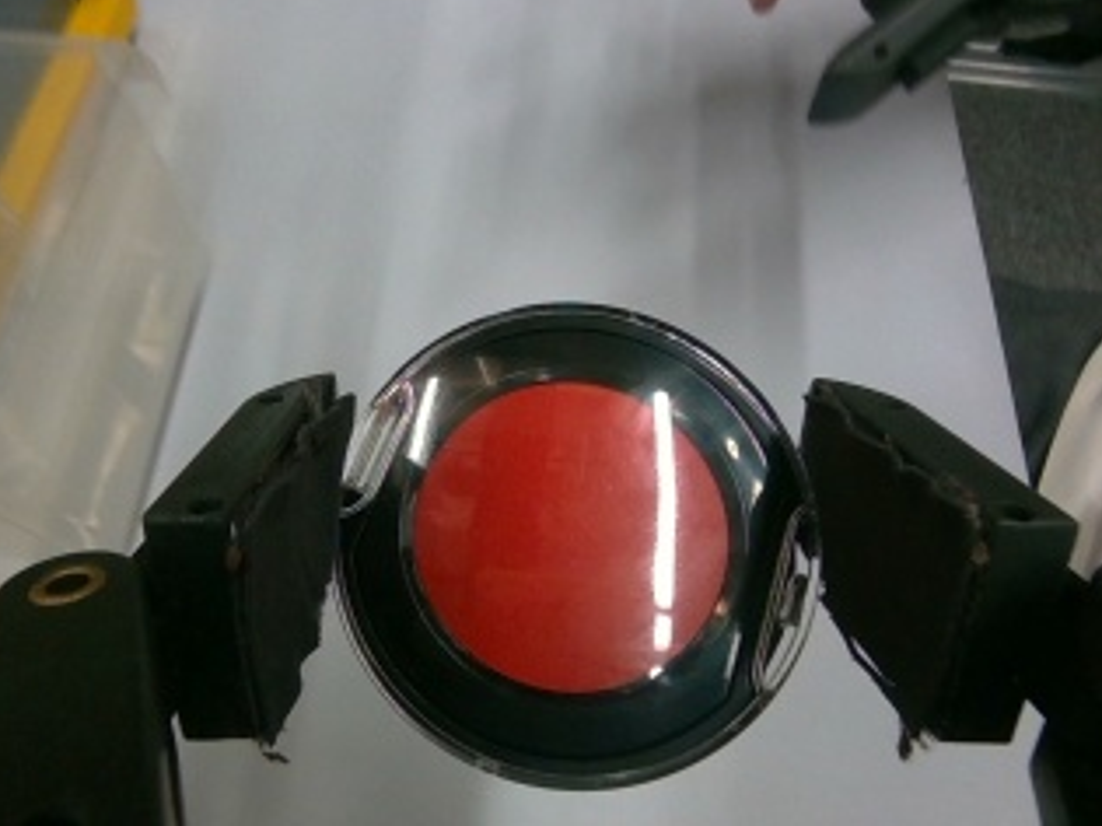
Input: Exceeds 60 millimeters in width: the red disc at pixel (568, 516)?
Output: no
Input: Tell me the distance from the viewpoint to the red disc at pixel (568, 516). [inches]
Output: approx. 3.2 inches
